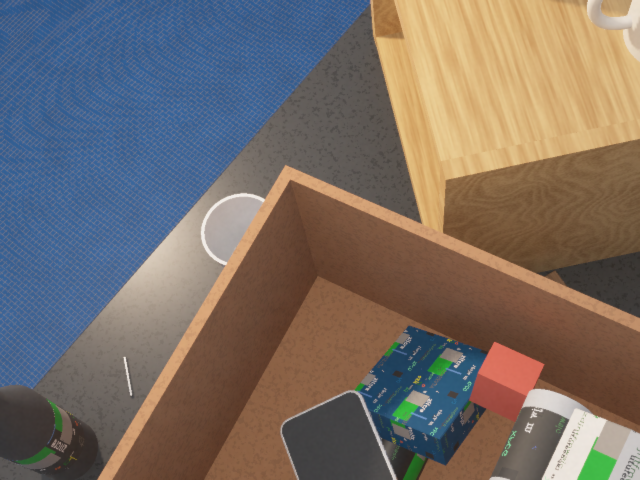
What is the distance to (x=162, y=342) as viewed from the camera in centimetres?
92.6

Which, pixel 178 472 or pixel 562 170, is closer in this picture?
pixel 562 170

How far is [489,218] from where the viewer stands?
2.524 ft

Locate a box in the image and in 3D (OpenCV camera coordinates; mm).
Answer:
(424, 393), at (88, 129, 764)

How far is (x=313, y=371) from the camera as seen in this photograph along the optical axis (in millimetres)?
895

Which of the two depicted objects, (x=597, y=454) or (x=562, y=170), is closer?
(x=597, y=454)

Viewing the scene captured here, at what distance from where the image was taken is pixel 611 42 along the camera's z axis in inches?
28.42

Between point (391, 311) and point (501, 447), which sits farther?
point (391, 311)

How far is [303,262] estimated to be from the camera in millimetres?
867

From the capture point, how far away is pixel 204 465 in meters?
0.846

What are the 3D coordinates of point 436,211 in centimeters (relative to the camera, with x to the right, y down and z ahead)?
(11.9, -2.9, 93.5)

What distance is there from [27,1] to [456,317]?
160.2 cm

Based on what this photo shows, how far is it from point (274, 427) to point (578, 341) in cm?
30.6

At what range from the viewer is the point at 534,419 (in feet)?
2.192

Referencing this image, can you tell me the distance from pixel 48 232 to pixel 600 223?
4.238 ft

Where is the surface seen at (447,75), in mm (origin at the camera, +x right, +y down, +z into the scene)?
(101, -131, 725)

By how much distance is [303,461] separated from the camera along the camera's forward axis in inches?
30.02

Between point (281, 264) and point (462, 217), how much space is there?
16.5cm
